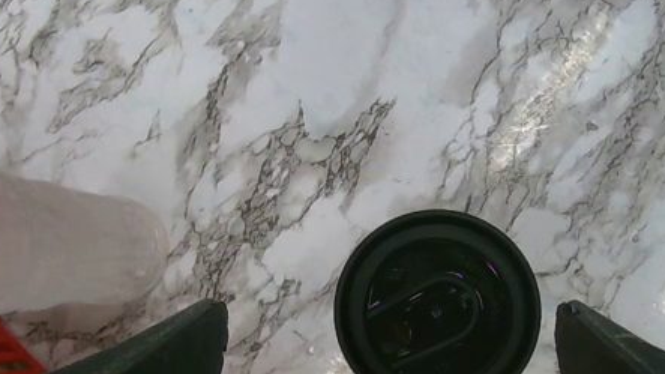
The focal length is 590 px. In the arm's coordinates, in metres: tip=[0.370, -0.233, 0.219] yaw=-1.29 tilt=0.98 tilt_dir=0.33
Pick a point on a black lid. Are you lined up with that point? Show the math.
Black lid: pixel (437, 298)
Where the gripper would land if lowered straight down: (417, 307)
Error right in the image ≈ 0.008 m
Error up in the image ≈ 0.004 m
Image right, in the arm's axes = (cos(yaw), sin(yaw)) = (cos(-1.29), sin(-1.29)) = (0.277, -0.961)
Image up, in the arm's axes = (-sin(yaw), cos(yaw)) = (0.961, 0.277)
Move = error right × image right + error up × image up = 0.008 × (0.277, -0.961) + 0.004 × (0.961, 0.277) = (0.006, -0.007) m
Target = tip + move = (0.370, -0.233) + (0.006, -0.007) = (0.376, -0.240) m
Distance to move = √(0.006² + (-0.007)²) = 0.009 m
Lined up (within 0.02 m)? 0.009 < 0.02, so yes
